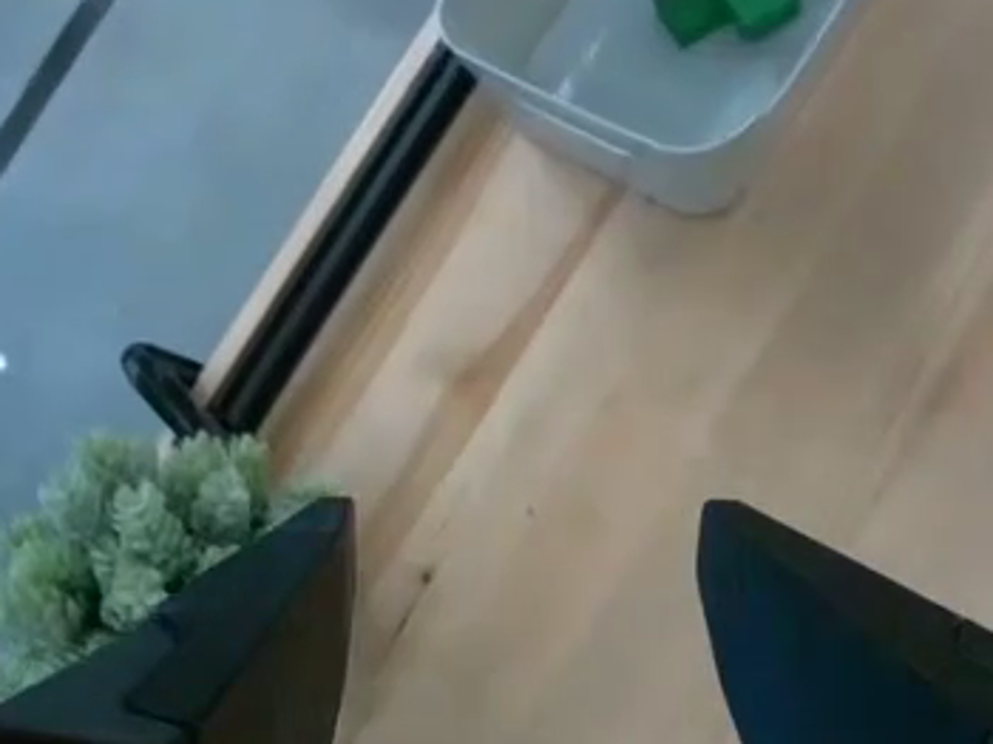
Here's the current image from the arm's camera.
Would swinging the camera right bring the spiky green plant ball closer to the middle of the image?
[a] yes
[b] no
-> b
Suppose the spiky green plant ball moved straight down the image without any sideways drift. Would it end up in the right half of the frame?
[a] yes
[b] no
-> b
